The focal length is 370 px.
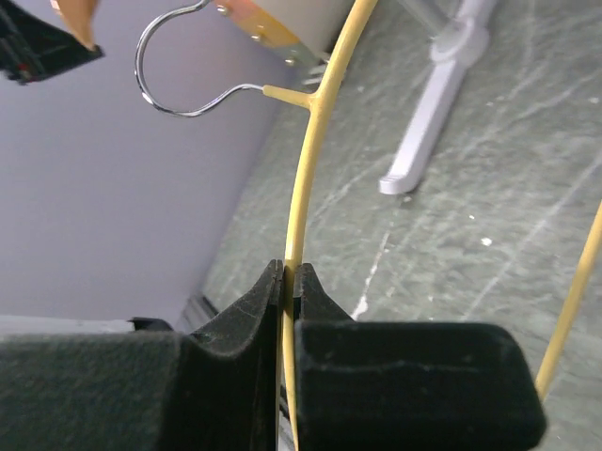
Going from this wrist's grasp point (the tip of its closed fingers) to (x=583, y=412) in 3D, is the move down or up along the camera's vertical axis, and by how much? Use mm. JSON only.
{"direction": "down", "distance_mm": 93}

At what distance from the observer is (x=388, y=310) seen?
361 mm

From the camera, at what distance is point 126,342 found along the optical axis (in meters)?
0.033

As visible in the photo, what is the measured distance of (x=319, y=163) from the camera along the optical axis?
1.957 feet

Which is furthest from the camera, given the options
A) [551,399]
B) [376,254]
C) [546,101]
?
[376,254]

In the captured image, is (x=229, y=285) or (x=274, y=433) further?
(x=229, y=285)

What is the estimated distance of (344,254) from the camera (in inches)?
17.82

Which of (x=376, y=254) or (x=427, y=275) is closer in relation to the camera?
(x=427, y=275)

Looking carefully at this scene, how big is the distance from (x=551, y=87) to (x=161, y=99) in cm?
70.5

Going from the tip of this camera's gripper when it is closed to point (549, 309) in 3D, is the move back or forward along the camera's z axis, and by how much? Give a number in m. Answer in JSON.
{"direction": "forward", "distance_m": 0.097}

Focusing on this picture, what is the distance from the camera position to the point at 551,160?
286mm

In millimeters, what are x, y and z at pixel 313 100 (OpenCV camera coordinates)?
(2, -46, 139)

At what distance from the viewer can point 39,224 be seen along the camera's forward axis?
0.689 metres

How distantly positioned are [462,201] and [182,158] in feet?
2.080

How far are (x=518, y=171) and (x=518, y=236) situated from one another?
0.059 m

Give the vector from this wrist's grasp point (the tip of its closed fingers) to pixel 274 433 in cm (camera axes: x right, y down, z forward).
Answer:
(-0.4, 2.8, -7.2)

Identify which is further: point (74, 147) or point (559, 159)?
point (74, 147)

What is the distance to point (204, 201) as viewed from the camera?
83.4cm

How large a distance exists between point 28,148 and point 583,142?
82.3cm

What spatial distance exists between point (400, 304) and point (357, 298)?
0.061 metres

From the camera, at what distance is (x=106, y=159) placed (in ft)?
2.405

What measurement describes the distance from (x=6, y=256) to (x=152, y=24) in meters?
0.524

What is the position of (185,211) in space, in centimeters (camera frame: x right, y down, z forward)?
(-27.1, -2.4, 81.7)

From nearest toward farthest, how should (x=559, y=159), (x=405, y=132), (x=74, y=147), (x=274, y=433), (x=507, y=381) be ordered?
(x=507, y=381) → (x=274, y=433) → (x=559, y=159) → (x=405, y=132) → (x=74, y=147)

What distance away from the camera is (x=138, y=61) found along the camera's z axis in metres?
0.732

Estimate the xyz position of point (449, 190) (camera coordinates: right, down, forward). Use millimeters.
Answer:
(137, -32, 358)

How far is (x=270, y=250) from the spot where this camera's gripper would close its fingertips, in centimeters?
47.4
